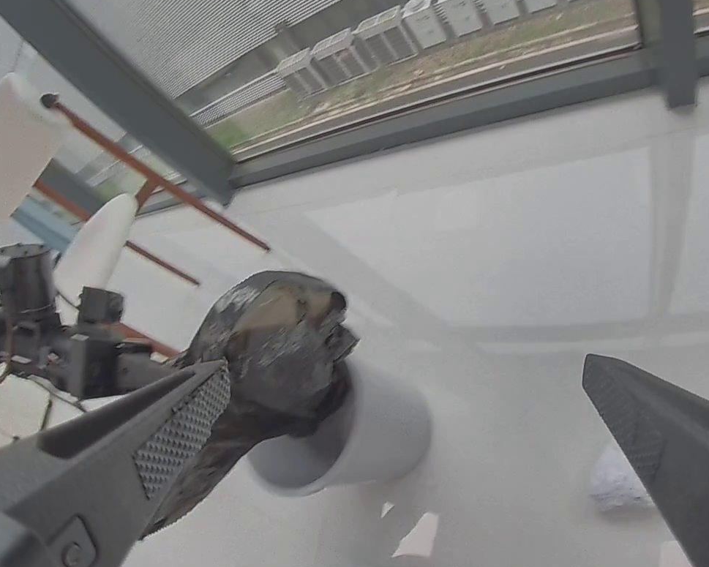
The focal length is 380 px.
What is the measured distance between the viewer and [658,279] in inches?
18.97

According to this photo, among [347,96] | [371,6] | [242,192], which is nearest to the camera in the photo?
[371,6]

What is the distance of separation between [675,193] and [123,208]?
1.072 m

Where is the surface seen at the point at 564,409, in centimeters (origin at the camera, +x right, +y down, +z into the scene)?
(30.6, 20.4, 52.7)

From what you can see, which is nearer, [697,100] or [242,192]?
[697,100]

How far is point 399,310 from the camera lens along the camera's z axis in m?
0.768

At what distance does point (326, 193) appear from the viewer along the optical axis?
1076 millimetres

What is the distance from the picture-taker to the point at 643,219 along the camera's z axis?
0.520 meters

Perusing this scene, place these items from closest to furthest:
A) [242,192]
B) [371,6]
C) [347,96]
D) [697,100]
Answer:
1. [697,100]
2. [371,6]
3. [347,96]
4. [242,192]

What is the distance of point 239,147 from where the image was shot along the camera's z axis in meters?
1.271

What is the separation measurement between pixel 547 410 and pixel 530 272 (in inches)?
9.15

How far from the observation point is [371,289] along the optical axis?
2.738ft

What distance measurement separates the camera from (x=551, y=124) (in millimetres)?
698

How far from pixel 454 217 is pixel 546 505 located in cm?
55.0

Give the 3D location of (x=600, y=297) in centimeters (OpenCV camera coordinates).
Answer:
(38.2, 3.9, 53.5)

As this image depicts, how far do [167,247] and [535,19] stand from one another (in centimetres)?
160.5

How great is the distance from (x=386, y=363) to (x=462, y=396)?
0.166m

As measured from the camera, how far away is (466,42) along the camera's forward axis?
712 mm

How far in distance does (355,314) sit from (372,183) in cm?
35.7

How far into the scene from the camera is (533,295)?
24.07 inches

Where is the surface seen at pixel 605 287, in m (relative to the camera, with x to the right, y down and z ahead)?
(0.393, 0.024, 0.534)

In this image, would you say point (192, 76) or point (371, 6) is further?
point (192, 76)
